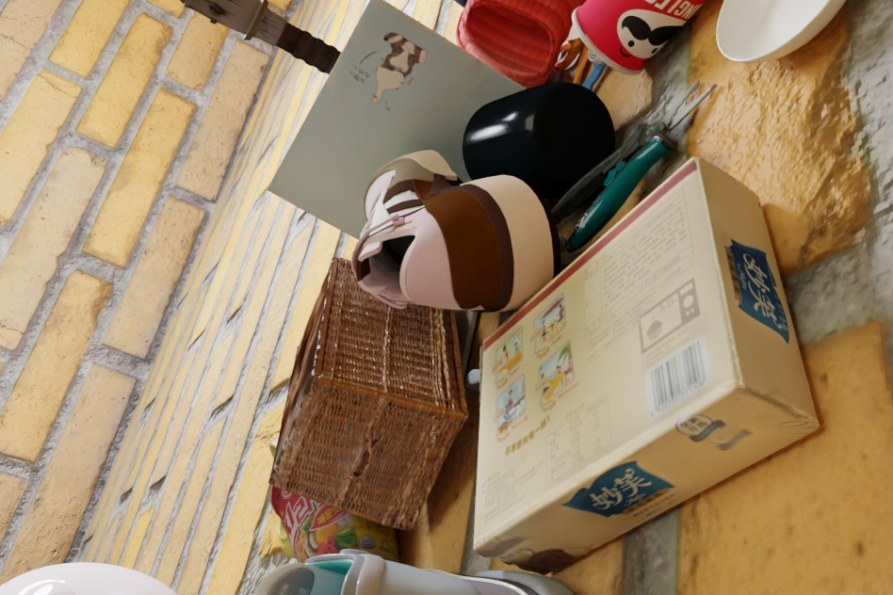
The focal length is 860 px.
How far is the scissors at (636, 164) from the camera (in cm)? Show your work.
Edge pixels: (715, 88), (563, 241)
Physical size parallel to the image plane ≈ 14.7 cm
Size in pixels = sqrt((715 - 563)^2 + (241 - 88)^2) = 216 px
Depth = focal length * physical size / size in pixels = 860 * 14.7 / 216 = 58.5 cm
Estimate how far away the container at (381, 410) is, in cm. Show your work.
Edge pixels: (413, 305), (343, 509)
Physical size parallel to the image plane ≈ 17.2 cm
Size in pixels = sqrt((413 - 343)^2 + (509 - 305)^2) = 216 px
Depth = focal length * physical size / size in pixels = 860 * 17.2 / 216 = 68.5 cm
